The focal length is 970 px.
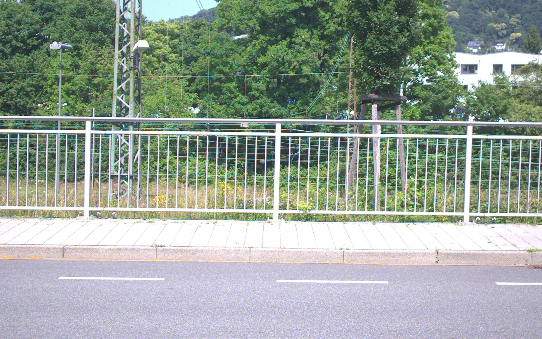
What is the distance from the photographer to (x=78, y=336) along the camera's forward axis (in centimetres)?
622

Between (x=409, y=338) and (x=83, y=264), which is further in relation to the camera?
(x=83, y=264)

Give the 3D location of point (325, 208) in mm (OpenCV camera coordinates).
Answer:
(703, 495, 12515)

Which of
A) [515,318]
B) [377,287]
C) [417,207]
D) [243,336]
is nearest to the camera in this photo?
[243,336]

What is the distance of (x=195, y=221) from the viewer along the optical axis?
11.8 metres

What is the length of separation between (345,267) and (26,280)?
9.97ft

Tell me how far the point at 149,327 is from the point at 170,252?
3.89m

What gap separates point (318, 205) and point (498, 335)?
20.7 feet

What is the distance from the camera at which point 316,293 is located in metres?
7.96

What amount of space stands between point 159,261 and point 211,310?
2642 mm

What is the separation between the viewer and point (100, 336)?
620 centimetres

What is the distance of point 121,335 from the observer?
6236 mm

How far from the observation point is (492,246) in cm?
1039

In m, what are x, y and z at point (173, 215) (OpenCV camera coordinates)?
(-1.25, 0.58, 12.35)

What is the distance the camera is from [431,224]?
38.8ft

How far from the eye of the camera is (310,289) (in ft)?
27.0

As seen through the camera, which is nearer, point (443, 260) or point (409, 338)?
point (409, 338)

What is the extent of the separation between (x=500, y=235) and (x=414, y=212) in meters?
2.51

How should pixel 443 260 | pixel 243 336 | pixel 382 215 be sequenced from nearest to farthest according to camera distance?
pixel 243 336 < pixel 443 260 < pixel 382 215

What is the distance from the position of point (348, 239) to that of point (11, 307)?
454cm

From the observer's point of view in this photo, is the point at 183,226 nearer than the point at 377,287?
No

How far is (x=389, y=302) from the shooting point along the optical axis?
7.66m

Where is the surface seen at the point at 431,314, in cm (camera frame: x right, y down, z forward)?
(119, 106, 715)
